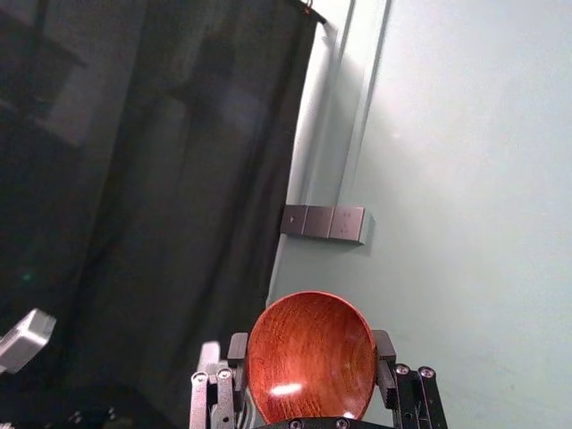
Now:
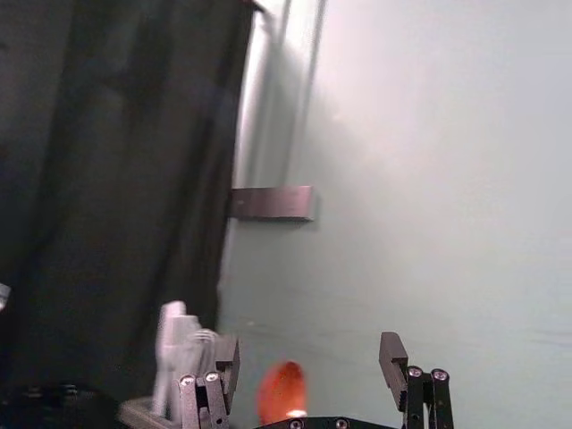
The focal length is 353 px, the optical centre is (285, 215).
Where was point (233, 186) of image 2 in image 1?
[287, 202]
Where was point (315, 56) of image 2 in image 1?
[377, 71]
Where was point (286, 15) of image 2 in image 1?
[348, 26]
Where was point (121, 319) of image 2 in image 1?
[170, 328]
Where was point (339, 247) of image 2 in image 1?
[391, 275]
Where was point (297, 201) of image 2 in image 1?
[348, 223]
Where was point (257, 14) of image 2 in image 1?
[319, 25]
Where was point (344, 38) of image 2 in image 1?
[408, 52]
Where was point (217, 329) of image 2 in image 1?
hidden
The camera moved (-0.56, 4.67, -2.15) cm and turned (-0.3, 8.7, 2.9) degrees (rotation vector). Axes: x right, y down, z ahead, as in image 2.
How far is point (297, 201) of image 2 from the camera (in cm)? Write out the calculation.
In image 1: (348, 223)
Lens distortion: small
Corrected for the turn = (348, 223) rotated by (0.3, -8.7, -2.9) degrees = (294, 219)
Disparity in y = 219 − 201 = 18 px
Pixels from centre = 219 − 215 = 4 px
Depth = (focal length × move down − pixels from centre × move ahead) / disparity = (353 × 4.67 − 4 × (-2.15)) / 18 = (1648.51 − (-8.6)) / 18 = 1657.11 / 18 = 92.1 cm
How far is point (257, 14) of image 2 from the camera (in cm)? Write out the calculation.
In image 1: (319, 25)
Lens distortion: small
Corrected for the turn = (319, 25) rotated by (0.3, -8.7, -2.9) degrees = (256, 23)
Disparity in y = 23 − 14 = 9 px, too small to triangulate
Estimated depth ≈ 114.6 cm
